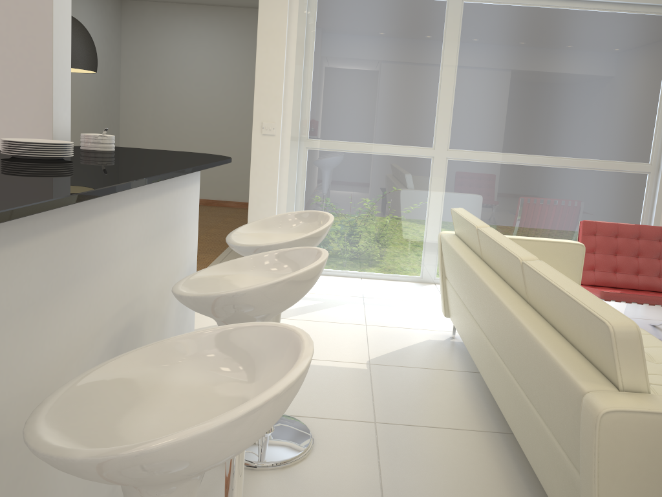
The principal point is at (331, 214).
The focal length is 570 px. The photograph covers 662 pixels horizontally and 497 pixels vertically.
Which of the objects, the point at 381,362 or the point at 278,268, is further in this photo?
the point at 381,362

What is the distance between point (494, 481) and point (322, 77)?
3778 millimetres

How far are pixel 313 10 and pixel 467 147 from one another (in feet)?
6.10

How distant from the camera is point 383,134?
5267 millimetres

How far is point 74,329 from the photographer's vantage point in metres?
1.36

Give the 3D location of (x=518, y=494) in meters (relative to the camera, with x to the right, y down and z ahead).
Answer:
(0.74, 1.10, 2.26)

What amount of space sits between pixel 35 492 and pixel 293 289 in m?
0.72

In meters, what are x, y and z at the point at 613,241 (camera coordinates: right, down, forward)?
(2.19, 0.21, 4.44)

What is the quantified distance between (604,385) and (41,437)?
136cm

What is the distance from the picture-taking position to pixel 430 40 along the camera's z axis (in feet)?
16.8

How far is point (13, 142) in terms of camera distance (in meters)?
1.78

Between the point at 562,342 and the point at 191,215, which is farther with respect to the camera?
the point at 191,215

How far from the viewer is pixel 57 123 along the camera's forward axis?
244 cm

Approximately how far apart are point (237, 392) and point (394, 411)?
2042mm

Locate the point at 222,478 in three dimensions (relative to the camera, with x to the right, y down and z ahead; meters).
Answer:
(-0.42, 1.03, 2.23)

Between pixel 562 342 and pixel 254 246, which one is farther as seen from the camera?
pixel 254 246

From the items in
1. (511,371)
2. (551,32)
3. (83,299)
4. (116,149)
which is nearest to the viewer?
(83,299)

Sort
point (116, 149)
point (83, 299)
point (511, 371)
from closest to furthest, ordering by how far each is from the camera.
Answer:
point (83, 299) < point (511, 371) < point (116, 149)

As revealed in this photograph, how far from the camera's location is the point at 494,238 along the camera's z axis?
2704 millimetres

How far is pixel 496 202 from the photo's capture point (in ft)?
17.5

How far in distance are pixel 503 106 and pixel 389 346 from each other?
263cm

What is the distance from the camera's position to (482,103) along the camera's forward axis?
205 inches

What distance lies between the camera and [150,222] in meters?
1.84
